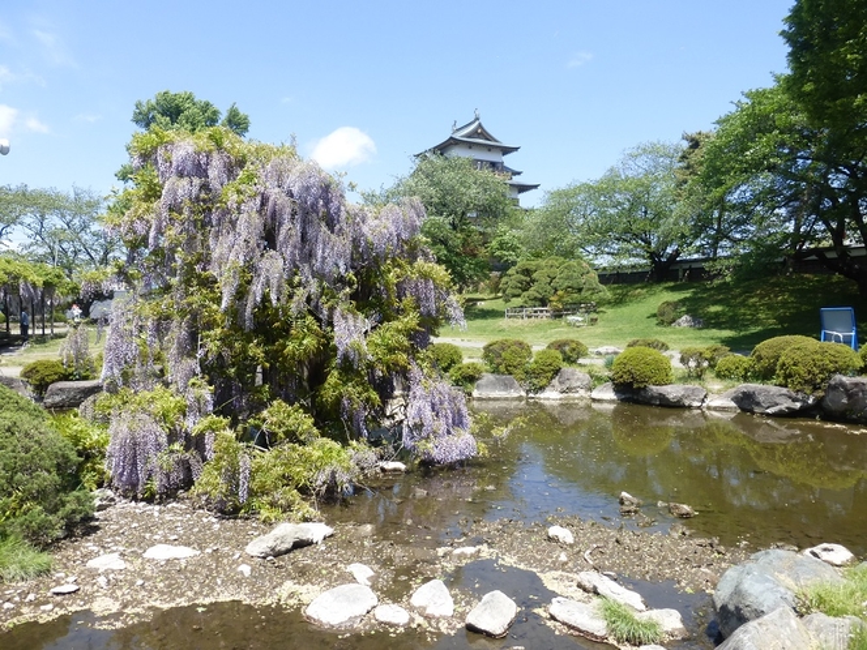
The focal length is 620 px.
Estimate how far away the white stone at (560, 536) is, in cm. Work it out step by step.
Edge pixels: (547, 530), (574, 539)
True span ≈ 34.3 cm
Apparent span = sqrt((574 - 547)^2 + (539 - 530)^2) = 28 px
Distance = focal length * true span / apparent span = 620 * 34.3 / 28 = 759.5 cm
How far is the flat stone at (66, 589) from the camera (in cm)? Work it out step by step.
Edge pixels: (50, 592), (79, 587)
True span ≈ 26.4 cm
Apparent span = sqrt((79 - 50)^2 + (592 - 587)^2) = 29 px
Distance = focal length * true span / apparent span = 620 * 26.4 / 29 = 564.4 cm
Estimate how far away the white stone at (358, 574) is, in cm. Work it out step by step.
Edge pixels: (346, 567), (373, 577)
True span ≈ 29.3 cm
Apparent span = sqrt((373 - 346)^2 + (577 - 567)^2) = 29 px
Distance = focal length * true span / apparent span = 620 * 29.3 / 29 = 626.4 cm
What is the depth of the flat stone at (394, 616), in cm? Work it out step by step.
Edge pixels: (373, 611), (410, 617)
True span ≈ 32.9 cm
Apparent span = sqrt((410 - 373)^2 + (617 - 611)^2) = 37 px
Distance = focal length * true span / apparent span = 620 * 32.9 / 37 = 551.3 cm
